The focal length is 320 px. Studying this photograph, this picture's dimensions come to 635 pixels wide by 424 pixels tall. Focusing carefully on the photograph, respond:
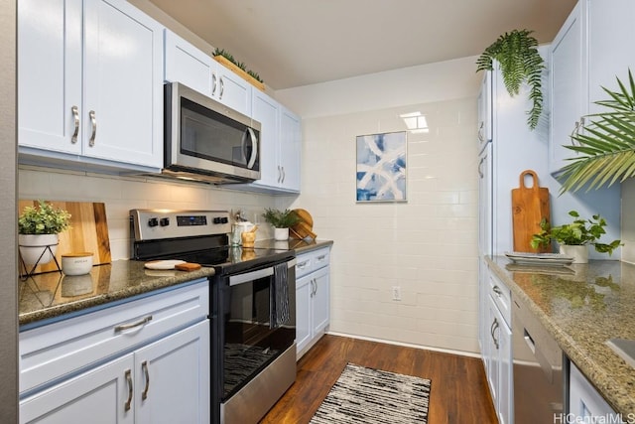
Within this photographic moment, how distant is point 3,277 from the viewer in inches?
25.5

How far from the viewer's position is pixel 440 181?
9.23 ft

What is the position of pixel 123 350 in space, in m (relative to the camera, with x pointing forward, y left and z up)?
(1.16, 0.70, -0.50)

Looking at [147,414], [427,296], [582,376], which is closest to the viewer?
[582,376]

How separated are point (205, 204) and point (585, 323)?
227cm

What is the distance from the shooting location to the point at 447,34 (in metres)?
2.38

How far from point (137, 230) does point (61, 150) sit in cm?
67

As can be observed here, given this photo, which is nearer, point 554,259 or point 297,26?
point 554,259

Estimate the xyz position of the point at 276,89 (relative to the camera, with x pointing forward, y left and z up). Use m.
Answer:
(3.45, 0.44, 1.30)

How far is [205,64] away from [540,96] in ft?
6.55

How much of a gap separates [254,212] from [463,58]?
228 centimetres

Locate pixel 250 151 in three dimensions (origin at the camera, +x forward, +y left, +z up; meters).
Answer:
(2.31, 0.48, 0.43)

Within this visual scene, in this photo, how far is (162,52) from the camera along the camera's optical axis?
169cm

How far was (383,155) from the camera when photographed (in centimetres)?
299

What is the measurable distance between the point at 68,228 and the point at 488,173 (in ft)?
7.53

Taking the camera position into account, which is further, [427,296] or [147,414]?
[427,296]

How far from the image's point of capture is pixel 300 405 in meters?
1.99

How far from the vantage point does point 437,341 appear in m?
2.81

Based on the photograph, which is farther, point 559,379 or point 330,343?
point 330,343

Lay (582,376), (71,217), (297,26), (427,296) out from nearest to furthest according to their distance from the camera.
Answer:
(582,376) < (71,217) < (297,26) < (427,296)

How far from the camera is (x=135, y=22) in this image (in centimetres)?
154

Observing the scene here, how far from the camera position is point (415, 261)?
9.49 ft

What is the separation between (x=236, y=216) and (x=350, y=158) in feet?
3.96
